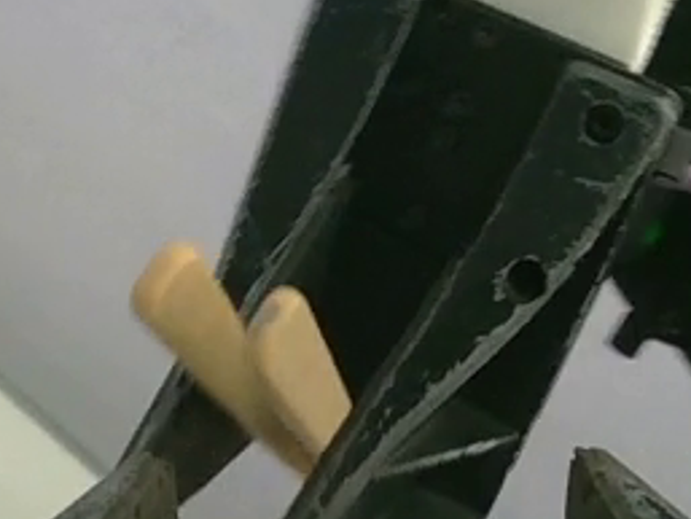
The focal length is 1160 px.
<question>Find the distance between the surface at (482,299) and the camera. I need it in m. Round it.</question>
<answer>0.21</answer>
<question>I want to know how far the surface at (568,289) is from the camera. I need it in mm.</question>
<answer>230</answer>
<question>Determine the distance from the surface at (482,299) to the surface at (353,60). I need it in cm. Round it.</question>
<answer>5</answer>
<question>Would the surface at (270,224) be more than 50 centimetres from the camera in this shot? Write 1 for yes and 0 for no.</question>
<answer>0</answer>
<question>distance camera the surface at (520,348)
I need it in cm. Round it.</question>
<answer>24</answer>
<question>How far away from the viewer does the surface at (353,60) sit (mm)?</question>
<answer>229</answer>
